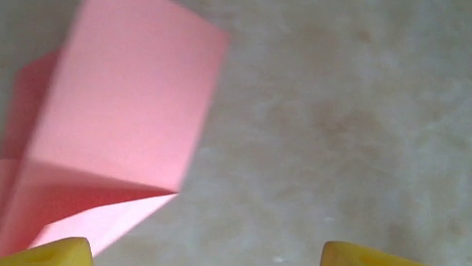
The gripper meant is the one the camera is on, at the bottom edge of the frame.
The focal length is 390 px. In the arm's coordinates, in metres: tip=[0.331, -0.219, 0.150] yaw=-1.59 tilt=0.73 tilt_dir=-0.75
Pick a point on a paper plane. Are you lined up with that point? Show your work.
Paper plane: at (91, 178)
Going straight down, the gripper lands at: (90, 199)
Error right in the picture ≈ 0.002 m
Error up in the picture ≈ 0.010 m
Picture right, in the arm's axes = (cos(yaw), sin(yaw)) = (cos(-1.59), sin(-1.59)) = (-0.019, -1.000)
Picture up, in the arm's axes = (-sin(yaw), cos(yaw)) = (1.000, -0.019)
Move = error right × picture right + error up × picture up = 0.002 × (-0.019, -1.000) + 0.010 × (1.000, -0.019) = (0.010, -0.002) m
New position = tip + move = (0.331, -0.219) + (0.010, -0.002) = (0.341, -0.221) m
Distance to move = √(0.010² + (-0.002)²) = 0.010 m
Lined up (within 0.02 m)? 0.010 < 0.02, so yes
